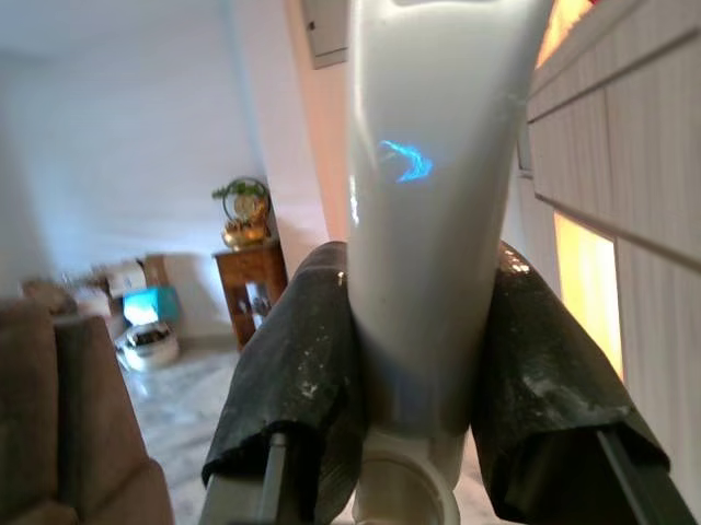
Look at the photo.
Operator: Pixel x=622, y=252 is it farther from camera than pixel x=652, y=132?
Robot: yes
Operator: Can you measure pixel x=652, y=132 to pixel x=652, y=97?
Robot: Around 6.2 cm, point to point.
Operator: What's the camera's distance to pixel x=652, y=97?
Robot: 81.6 cm, roughly.
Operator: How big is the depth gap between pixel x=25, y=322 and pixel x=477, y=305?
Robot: The gap is 81.2 cm.
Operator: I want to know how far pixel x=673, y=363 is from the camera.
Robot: Estimated at 83.1 cm.
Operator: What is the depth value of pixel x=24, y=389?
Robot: 84.0 cm, roughly.
